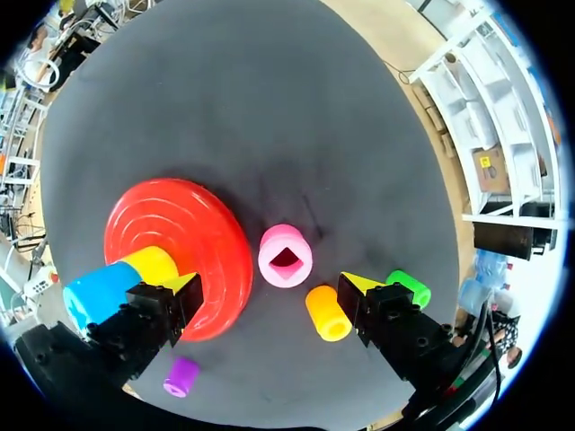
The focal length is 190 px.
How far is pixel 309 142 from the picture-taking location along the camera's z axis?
0.543 ft

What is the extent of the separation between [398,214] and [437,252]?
8.9 centimetres

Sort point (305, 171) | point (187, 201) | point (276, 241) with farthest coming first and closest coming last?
1. point (305, 171)
2. point (187, 201)
3. point (276, 241)

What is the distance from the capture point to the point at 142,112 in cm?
16.2

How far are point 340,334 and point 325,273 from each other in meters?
0.063

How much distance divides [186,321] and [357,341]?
20.0cm

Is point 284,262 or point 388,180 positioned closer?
point 284,262

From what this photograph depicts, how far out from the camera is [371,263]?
17.0 cm

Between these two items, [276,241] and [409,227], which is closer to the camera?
[276,241]

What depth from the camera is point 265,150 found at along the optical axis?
0.166m

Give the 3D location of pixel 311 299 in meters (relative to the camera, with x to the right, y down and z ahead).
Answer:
(0.032, 0.082, 0.159)

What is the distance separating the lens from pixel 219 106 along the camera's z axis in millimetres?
164

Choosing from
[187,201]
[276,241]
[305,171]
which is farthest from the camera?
[305,171]

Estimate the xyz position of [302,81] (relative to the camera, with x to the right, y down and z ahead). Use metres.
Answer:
(0.026, -0.133, 0.163)

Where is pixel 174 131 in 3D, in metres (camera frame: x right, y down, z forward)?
(-0.105, -0.081, 0.164)

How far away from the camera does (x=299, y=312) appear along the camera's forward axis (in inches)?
6.73

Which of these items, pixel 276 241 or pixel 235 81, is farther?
pixel 235 81

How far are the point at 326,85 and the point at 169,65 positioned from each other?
0.196 m

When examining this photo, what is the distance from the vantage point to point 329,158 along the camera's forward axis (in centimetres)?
16.6

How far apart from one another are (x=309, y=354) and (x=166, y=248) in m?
0.193

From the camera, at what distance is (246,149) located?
166mm

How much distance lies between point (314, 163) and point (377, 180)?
0.066m

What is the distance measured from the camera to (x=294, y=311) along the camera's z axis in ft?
0.561
